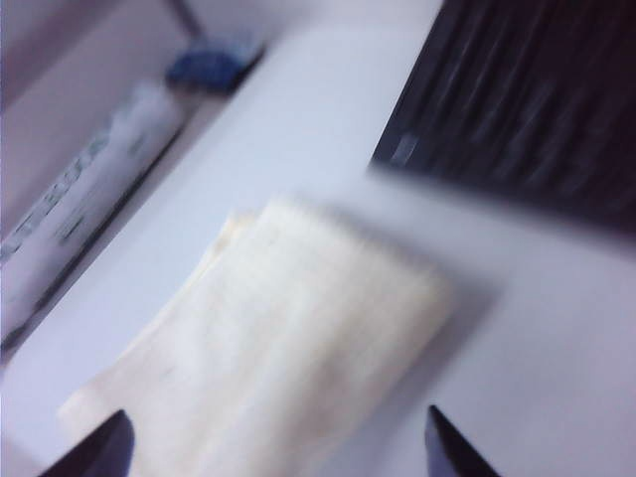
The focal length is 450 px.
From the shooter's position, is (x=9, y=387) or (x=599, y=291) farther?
(x=9, y=387)

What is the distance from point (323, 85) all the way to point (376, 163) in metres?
0.138

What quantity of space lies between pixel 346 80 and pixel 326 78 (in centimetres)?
2.4

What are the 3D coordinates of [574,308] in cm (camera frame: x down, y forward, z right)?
(3.7, 23.7, 13.1)

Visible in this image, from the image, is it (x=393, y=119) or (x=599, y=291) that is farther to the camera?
(x=393, y=119)

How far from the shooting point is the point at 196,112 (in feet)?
1.896

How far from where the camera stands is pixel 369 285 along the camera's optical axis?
0.254 metres

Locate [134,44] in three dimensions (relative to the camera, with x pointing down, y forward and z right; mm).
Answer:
(-257, 606, -252)

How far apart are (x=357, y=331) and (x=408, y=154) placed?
13.6 cm

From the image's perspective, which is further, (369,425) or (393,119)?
(393,119)

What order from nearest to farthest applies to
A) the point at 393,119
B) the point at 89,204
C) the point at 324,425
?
the point at 324,425 → the point at 393,119 → the point at 89,204

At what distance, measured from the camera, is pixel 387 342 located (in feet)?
0.787

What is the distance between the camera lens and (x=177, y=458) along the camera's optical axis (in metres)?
0.239

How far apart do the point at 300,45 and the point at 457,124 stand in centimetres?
25.1

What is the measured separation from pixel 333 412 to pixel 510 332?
10.3 cm

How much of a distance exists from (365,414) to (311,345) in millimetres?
46

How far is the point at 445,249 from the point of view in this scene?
285 mm

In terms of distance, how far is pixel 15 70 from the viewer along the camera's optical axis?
51.5 cm

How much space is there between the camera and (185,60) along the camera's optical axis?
24.89 inches

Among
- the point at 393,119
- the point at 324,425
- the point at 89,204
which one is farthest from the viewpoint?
the point at 89,204

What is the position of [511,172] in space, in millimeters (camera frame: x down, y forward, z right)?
(-39, 271, 112)

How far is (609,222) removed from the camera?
0.237 metres

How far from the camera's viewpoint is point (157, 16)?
2.026 ft
